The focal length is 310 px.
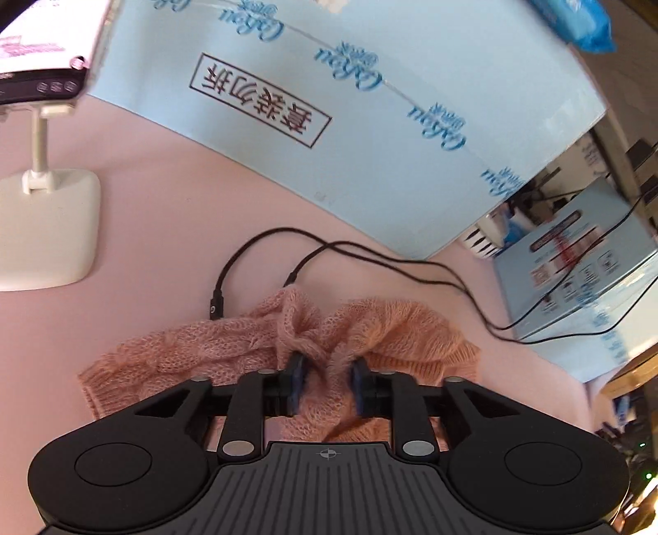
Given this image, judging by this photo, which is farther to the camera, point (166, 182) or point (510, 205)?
point (510, 205)

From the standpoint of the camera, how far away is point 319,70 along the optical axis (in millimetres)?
193

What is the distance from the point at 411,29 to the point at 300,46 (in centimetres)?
8.3

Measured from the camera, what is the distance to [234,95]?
0.701 feet

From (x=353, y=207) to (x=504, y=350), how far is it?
0.288 metres

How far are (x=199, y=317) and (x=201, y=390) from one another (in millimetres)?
98

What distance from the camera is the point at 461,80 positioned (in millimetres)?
180

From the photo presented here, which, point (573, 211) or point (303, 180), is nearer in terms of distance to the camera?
point (303, 180)

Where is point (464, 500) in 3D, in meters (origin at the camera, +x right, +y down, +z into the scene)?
(0.025, 0.040, 0.042)

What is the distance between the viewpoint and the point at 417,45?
16.7 cm

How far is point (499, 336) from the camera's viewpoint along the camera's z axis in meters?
0.378

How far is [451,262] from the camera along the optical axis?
39.8 centimetres

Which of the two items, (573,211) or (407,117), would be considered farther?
(573,211)

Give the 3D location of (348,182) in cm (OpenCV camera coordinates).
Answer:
(1.7, -9.2, 26.9)

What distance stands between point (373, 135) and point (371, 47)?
2.99 inches

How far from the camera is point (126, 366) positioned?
0.399 feet

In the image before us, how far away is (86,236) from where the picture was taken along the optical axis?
146 millimetres

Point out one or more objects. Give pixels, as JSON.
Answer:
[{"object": "peach knitted sweater", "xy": [383, 325]}]
